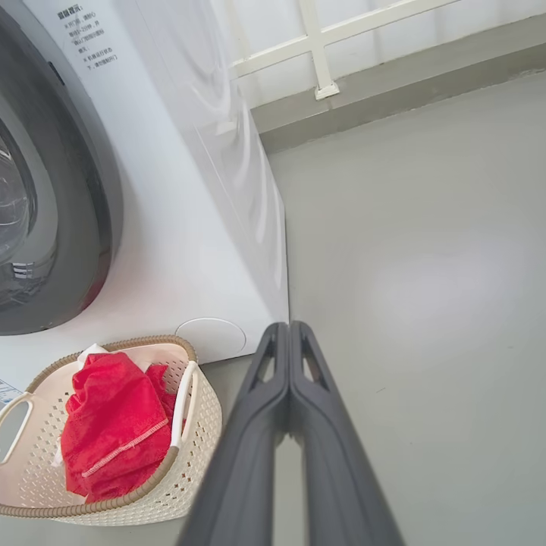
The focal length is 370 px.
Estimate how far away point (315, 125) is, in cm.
118.5
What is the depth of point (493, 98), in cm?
103.9
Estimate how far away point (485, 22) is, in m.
1.21
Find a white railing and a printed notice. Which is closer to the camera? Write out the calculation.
White railing: at (318, 39), depth ≈ 113.0 cm
Printed notice: at (85, 32), depth ≈ 31.6 cm
Comparison: 31.6 < 113.0
Closer to the camera: printed notice
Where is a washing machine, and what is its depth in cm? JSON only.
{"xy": [38, 203], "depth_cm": 40.0}
